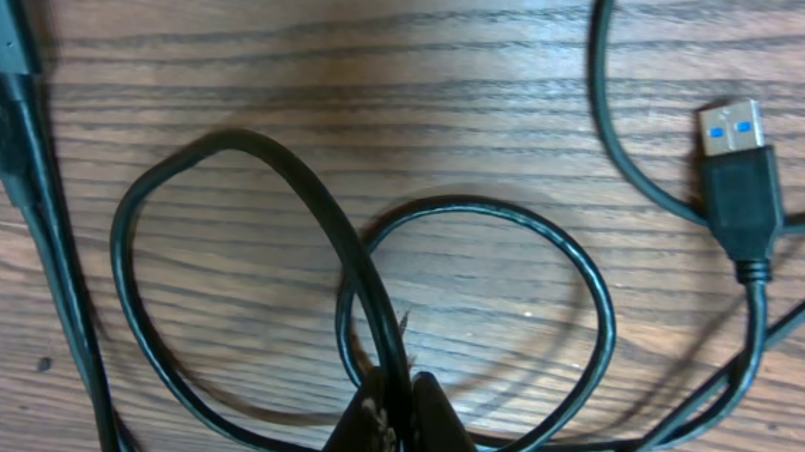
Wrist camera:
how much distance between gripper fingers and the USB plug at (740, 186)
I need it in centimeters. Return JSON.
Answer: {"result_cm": 10.4}
